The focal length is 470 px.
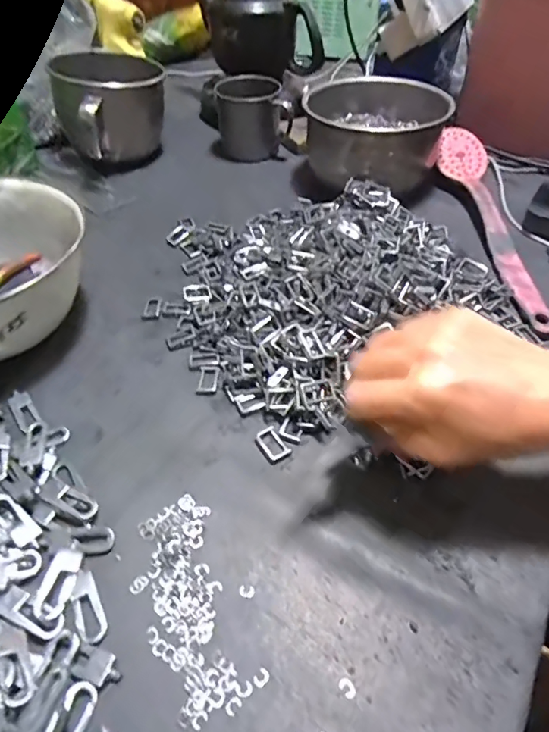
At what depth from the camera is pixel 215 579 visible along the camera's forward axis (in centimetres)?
27.7

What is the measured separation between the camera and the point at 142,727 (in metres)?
0.231

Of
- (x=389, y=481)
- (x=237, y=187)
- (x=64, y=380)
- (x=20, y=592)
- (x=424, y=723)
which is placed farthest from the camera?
(x=237, y=187)

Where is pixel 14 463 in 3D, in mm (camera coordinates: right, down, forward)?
(-179, 67, 324)

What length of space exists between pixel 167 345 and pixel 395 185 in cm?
33.3

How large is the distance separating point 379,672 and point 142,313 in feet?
1.098

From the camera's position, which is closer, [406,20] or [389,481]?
[389,481]

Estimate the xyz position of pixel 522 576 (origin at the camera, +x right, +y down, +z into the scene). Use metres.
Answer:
(0.147, 0.125, 0.279)

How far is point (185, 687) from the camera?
24.1 centimetres

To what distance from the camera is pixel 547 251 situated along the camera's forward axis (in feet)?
1.606

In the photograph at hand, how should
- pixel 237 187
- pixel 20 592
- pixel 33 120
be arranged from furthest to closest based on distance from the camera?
pixel 33 120
pixel 237 187
pixel 20 592

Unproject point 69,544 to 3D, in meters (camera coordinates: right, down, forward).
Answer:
(-0.124, 0.108, 0.285)

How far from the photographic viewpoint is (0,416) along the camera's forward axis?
354 mm

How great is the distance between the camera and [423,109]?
59.3 cm

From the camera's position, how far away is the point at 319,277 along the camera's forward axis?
0.389 m

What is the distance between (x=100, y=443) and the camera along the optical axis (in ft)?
1.129

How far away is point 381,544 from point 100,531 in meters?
0.174

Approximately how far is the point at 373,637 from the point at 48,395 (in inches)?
11.33

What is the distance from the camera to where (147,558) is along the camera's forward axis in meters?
0.284

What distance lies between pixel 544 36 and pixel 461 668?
2.275ft

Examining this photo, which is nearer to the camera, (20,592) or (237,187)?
(20,592)

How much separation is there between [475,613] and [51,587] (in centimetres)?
24.2

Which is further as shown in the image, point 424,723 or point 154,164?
point 154,164
